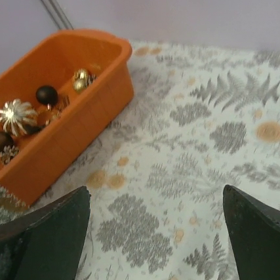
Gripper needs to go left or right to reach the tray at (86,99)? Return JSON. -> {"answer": "left"}
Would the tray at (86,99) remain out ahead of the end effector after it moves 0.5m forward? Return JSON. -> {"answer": false}
